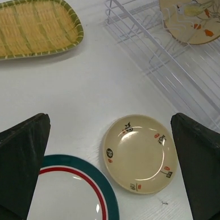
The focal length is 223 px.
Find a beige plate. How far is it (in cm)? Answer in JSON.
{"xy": [140, 153], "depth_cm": 43.3}
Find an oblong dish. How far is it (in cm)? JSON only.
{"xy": [27, 27], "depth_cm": 49.5}
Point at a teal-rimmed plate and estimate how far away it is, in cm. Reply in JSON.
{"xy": [72, 197], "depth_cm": 36.3}
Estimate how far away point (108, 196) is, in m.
0.368
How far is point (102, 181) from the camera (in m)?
0.376
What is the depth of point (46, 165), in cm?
36.9
